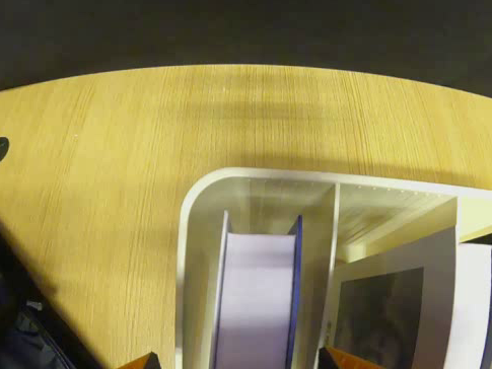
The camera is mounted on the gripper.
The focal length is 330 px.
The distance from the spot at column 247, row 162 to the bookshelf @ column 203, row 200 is 0.208 m.
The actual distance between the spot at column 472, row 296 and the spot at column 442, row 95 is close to 0.426 m.
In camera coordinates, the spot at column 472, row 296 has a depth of 0.109 m.
